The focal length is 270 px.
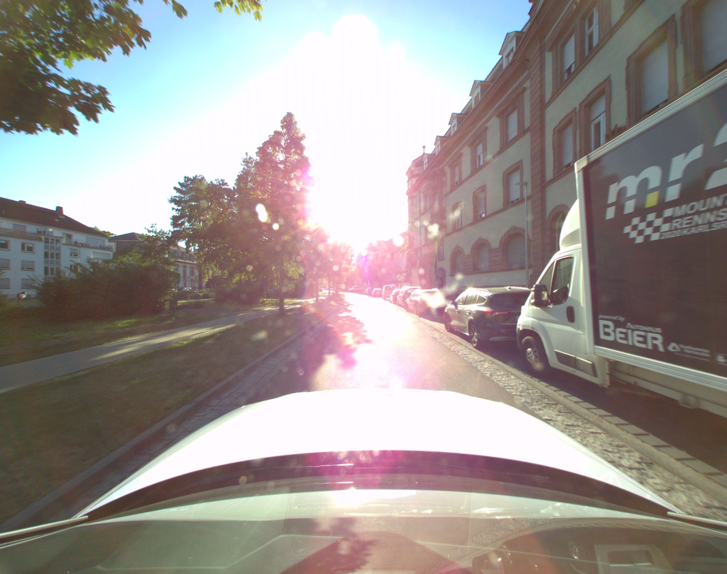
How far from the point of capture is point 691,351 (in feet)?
7.20

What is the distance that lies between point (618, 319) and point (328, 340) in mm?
6502

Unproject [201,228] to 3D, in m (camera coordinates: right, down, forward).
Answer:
(-18.01, -6.05, 29.38)

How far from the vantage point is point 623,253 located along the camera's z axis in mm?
2762

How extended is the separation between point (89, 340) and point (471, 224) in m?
23.6

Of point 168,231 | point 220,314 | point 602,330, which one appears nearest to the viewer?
point 602,330

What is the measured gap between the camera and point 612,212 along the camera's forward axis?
9.35 feet

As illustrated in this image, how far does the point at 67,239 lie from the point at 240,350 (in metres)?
65.2

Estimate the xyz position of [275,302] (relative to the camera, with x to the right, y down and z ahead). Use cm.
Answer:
(-815, 151, 2385)

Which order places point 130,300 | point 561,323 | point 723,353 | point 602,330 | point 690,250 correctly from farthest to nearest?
point 130,300
point 561,323
point 602,330
point 690,250
point 723,353

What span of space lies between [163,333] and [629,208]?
10.8 m

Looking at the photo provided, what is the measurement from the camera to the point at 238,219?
1111 centimetres

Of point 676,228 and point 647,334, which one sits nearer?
point 676,228

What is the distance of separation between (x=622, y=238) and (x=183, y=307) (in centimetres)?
1927

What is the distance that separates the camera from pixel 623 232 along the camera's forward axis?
273 centimetres

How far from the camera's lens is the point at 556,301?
4.12 metres

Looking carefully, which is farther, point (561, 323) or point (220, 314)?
point (220, 314)

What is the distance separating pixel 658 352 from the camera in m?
2.47

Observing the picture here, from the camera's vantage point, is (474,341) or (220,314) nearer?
(474,341)

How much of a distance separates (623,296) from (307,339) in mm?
7129

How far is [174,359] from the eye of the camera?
17.7ft

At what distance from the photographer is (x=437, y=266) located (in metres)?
30.6

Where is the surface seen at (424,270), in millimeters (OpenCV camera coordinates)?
(7069, -1923, 34374)
